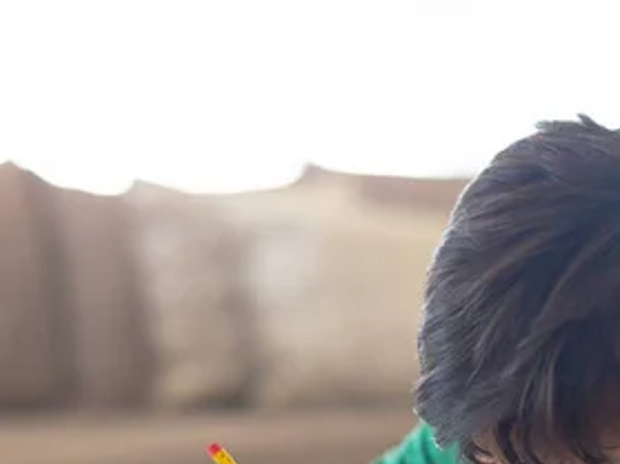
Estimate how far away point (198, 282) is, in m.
2.729
